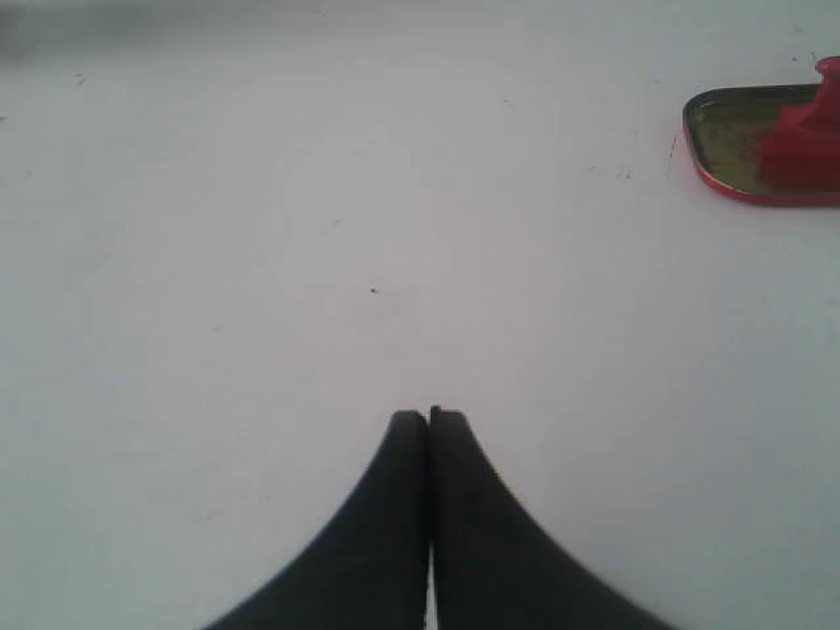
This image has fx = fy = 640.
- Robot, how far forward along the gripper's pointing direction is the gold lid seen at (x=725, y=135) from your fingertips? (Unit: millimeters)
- The gold lid seen at (x=725, y=135): 237 millimeters.
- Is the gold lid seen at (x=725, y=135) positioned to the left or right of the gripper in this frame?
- The answer is right.
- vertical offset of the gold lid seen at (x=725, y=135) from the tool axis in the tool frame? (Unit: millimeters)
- The TCP, moving up or down in the end effector's frame to center on the gold lid seen at (x=725, y=135), needs to go 27 millimeters up.
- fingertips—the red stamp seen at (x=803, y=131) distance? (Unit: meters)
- The red stamp seen at (x=803, y=131) is 0.28 meters away.
